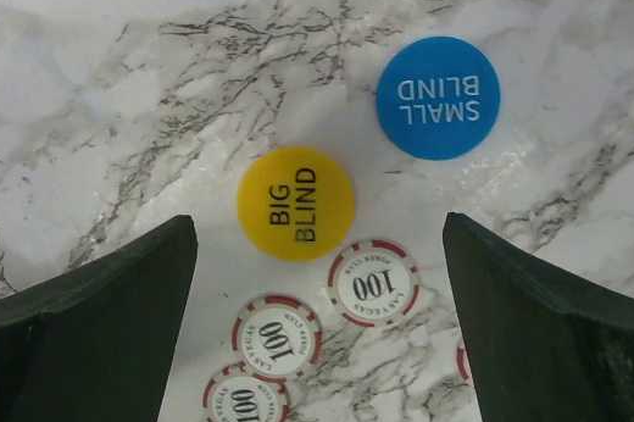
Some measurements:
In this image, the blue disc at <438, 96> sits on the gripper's right.
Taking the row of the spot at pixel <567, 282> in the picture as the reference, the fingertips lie above it.
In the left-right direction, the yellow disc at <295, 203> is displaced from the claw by 1.2 centimetres to the left.
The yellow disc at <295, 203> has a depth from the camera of 20.5 centimetres.
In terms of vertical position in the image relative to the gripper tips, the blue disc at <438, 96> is further up.
